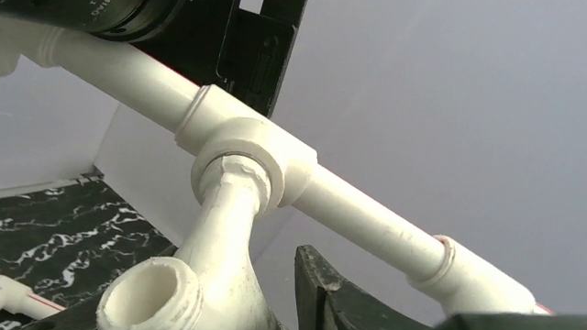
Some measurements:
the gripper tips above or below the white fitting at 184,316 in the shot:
above
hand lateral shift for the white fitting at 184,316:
left: 0.7 cm
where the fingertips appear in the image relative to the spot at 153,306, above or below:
above
